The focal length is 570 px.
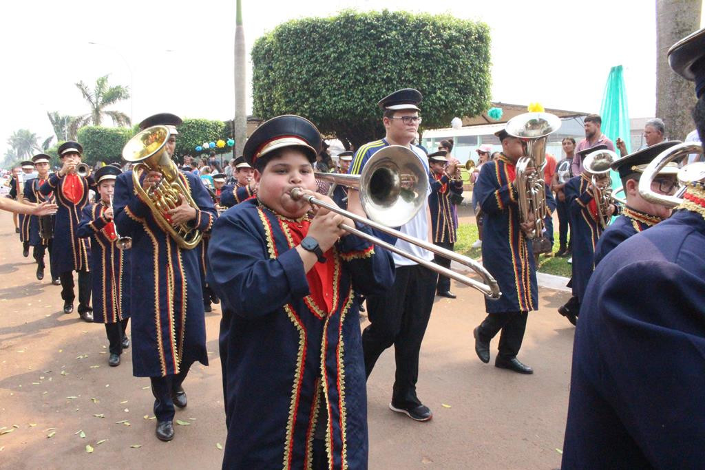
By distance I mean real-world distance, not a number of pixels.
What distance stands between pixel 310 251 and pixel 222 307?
0.58 m

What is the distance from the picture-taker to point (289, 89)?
17453 mm

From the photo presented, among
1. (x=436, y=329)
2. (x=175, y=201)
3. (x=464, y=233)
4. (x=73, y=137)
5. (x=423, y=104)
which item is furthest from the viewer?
(x=73, y=137)

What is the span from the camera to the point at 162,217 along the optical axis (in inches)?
155

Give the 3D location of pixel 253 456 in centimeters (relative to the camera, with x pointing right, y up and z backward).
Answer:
(-37, -83, -212)

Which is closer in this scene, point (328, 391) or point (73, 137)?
point (328, 391)

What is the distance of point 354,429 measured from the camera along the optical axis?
220 centimetres

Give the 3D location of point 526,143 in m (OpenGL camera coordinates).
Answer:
(1.47, 0.78, -4.81)

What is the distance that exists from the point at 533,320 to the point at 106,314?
4667mm

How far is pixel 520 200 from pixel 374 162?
9.09 ft

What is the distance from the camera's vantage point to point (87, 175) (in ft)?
26.9

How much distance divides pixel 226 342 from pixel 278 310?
321mm

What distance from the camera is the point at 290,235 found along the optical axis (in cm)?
231

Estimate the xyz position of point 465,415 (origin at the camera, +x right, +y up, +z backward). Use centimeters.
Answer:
(83, -133, -416)

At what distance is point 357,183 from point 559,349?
13.5 ft

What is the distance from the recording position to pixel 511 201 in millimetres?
4723

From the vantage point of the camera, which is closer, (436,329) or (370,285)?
(370,285)

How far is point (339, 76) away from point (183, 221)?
43.3ft

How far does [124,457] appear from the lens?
3.71 m

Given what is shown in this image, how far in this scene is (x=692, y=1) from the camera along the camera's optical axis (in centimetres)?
727

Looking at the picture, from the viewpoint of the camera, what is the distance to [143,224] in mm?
4016

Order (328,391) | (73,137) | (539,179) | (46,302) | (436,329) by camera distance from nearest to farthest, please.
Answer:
(328,391)
(539,179)
(436,329)
(46,302)
(73,137)
